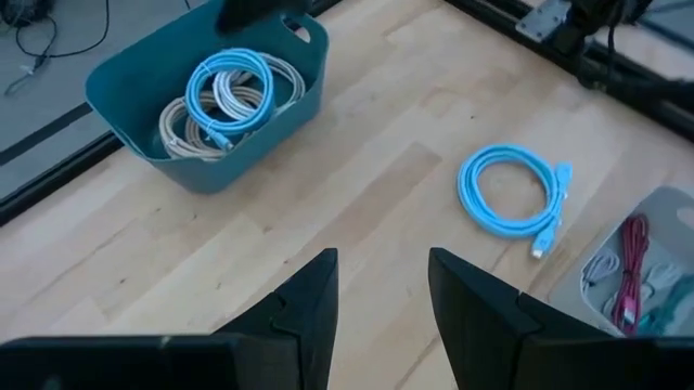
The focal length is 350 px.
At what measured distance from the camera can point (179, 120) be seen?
49.0 cm

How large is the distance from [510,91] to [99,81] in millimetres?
581

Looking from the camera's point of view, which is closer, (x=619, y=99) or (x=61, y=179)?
(x=61, y=179)

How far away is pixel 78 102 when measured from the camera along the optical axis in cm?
157.9

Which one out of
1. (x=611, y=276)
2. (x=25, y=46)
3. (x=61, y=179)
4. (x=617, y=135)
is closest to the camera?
(x=611, y=276)

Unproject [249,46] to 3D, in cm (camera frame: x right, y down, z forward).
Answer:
(-15.5, -23.7, 54.3)

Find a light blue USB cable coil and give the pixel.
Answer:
(227,89)

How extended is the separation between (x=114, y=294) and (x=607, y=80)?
2.511ft

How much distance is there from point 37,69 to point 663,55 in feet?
7.632

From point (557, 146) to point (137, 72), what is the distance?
59.6 centimetres

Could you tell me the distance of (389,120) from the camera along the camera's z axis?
0.534 metres

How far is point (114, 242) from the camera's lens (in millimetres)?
444

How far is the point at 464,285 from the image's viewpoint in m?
0.079

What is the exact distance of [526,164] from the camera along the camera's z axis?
1.623ft

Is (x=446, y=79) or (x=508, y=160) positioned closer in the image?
(x=508, y=160)

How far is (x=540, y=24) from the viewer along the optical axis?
0.595m

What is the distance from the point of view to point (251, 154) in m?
0.471

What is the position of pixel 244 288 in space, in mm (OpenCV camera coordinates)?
(-127, 109, 422)
